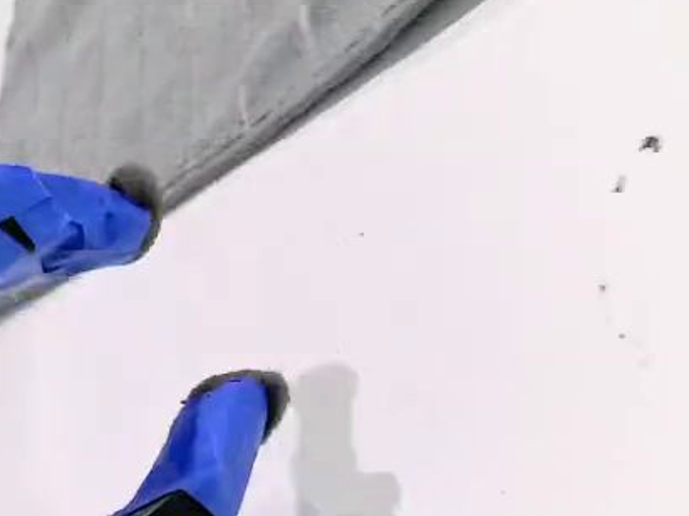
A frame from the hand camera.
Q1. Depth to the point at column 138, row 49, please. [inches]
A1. around 10.8 in

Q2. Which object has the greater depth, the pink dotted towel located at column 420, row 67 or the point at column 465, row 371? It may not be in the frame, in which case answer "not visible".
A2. not visible

